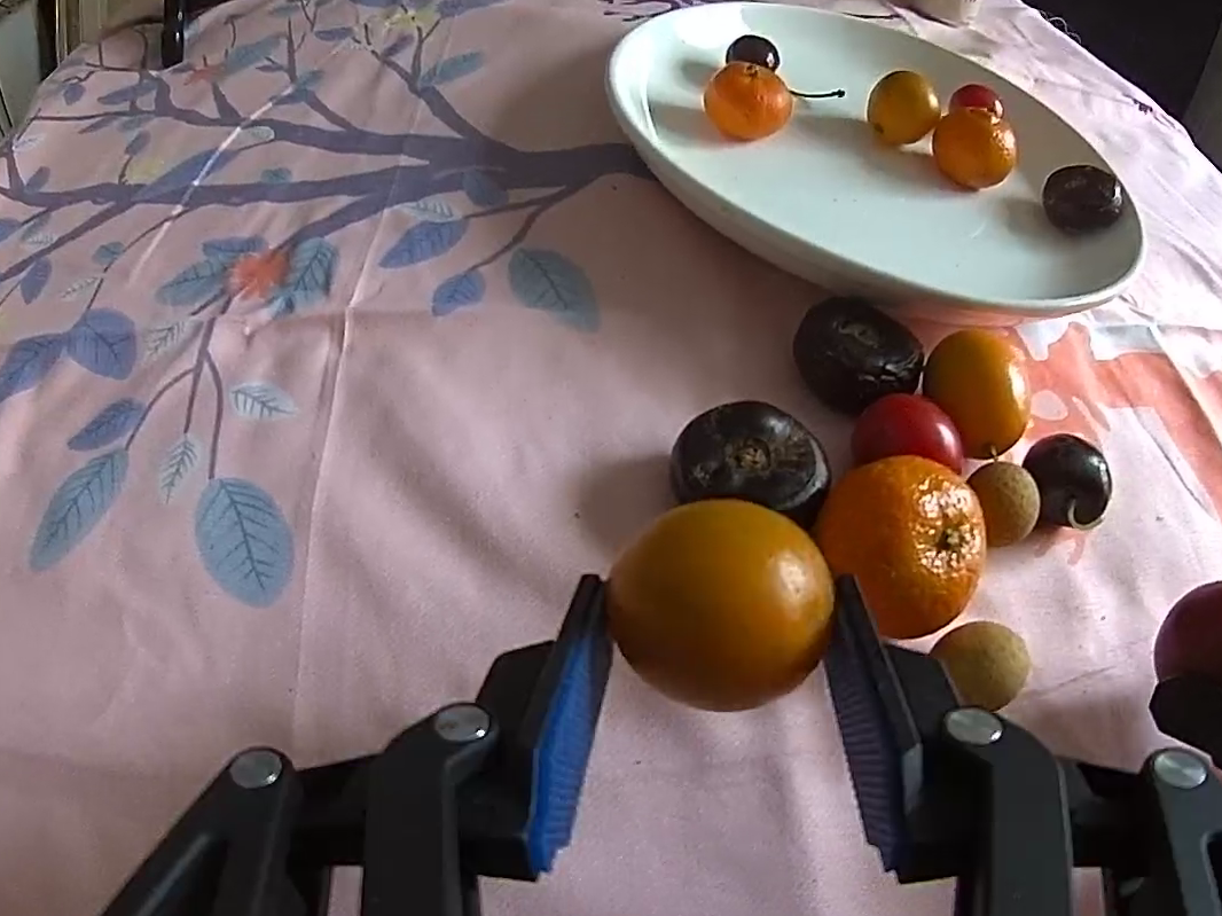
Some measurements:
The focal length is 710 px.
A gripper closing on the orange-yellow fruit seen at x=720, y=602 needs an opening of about 0.034 m.
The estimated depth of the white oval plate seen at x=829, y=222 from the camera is 0.270 m.
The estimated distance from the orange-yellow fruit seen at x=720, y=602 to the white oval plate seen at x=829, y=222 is 0.203 m.
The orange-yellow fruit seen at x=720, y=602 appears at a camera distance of 0.100 m.
